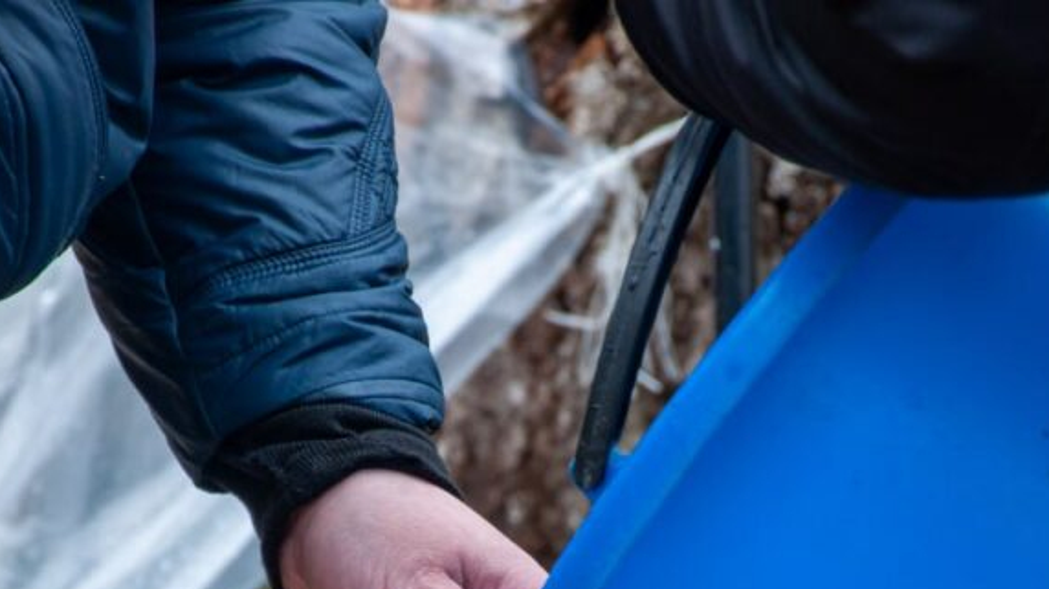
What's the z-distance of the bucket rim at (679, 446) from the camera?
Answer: ~1.024 meters.
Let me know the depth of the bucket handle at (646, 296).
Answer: ~1.046 meters.
